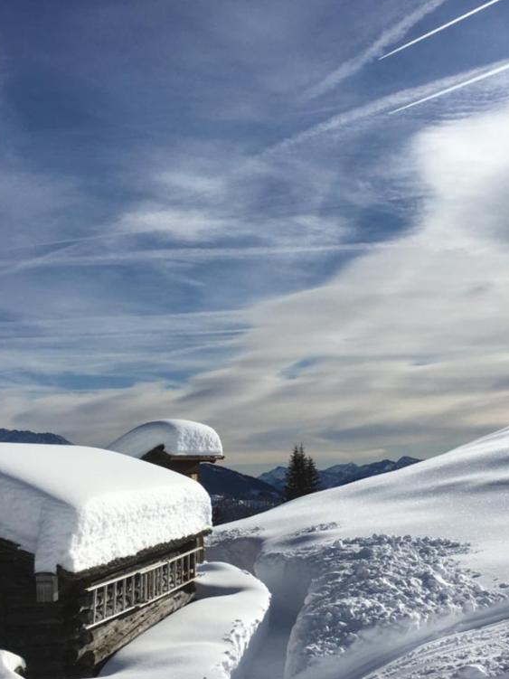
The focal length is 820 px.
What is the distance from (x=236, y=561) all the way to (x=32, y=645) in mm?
12166

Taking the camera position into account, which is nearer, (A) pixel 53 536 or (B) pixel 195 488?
(A) pixel 53 536

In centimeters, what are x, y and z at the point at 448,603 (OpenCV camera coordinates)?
(328, 447, 1344)

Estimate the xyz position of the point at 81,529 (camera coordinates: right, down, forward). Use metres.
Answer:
(-2.41, 2.67, 11.37)

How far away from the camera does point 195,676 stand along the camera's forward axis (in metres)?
10.6

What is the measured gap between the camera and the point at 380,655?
39.2 feet

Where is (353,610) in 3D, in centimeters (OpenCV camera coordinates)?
(164, 449, 1318)

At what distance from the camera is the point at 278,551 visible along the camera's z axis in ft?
63.6

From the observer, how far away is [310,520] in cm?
2285

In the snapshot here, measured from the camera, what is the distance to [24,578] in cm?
1175

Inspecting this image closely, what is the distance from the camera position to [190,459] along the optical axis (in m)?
26.0

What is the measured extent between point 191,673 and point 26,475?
3721 millimetres

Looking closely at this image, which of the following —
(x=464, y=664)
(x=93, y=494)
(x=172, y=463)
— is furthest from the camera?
(x=172, y=463)

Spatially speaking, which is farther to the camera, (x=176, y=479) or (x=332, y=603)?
(x=176, y=479)

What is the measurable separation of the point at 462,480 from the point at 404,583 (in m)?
10.4

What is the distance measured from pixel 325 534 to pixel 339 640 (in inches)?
301

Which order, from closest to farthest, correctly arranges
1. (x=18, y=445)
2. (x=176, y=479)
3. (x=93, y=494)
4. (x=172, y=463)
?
(x=93, y=494) < (x=18, y=445) < (x=176, y=479) < (x=172, y=463)

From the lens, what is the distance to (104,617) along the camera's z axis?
12.5 meters

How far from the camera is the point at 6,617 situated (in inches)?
461

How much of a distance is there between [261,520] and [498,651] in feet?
52.9

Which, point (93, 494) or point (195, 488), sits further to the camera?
point (195, 488)

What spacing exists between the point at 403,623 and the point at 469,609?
1.40 meters

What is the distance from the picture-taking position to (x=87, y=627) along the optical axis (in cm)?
1171
